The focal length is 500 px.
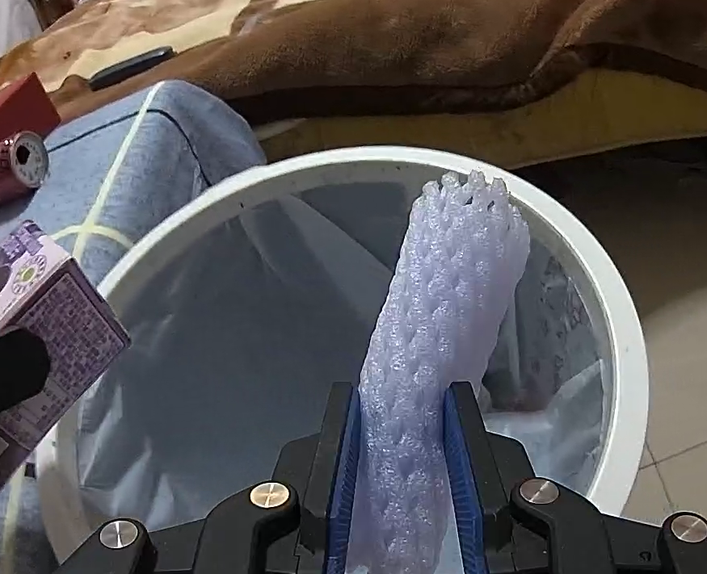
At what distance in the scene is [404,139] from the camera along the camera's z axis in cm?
58.5

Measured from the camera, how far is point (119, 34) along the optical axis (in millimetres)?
819

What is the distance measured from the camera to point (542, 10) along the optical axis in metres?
0.513

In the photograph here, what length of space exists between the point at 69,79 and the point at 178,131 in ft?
1.737

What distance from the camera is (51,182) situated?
1.090 feet

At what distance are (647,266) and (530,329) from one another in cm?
65.9

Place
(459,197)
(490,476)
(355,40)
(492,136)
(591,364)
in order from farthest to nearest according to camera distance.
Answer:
(492,136), (355,40), (591,364), (459,197), (490,476)

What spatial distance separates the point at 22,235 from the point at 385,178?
16.6 cm

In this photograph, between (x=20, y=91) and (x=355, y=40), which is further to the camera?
(x=355, y=40)

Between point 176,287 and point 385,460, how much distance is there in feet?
0.553

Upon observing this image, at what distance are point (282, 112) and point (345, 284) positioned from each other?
1.171ft

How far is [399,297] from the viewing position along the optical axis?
0.127m

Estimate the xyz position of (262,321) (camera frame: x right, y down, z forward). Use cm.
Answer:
(-5.1, 1.9, 27.4)

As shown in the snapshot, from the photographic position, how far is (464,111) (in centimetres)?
55.6

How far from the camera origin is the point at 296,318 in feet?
0.926

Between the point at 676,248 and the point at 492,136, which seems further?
the point at 676,248

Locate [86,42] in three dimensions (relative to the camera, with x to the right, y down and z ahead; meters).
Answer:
(-0.557, -0.491, 0.822)

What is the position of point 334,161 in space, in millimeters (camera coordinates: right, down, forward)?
(-10, -62, 242)

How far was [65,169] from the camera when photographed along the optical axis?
0.339 metres

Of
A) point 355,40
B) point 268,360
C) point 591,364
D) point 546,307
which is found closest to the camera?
point 591,364

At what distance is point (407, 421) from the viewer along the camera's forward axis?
109mm

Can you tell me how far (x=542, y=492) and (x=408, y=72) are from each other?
1.778 feet

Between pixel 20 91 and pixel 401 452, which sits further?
pixel 20 91
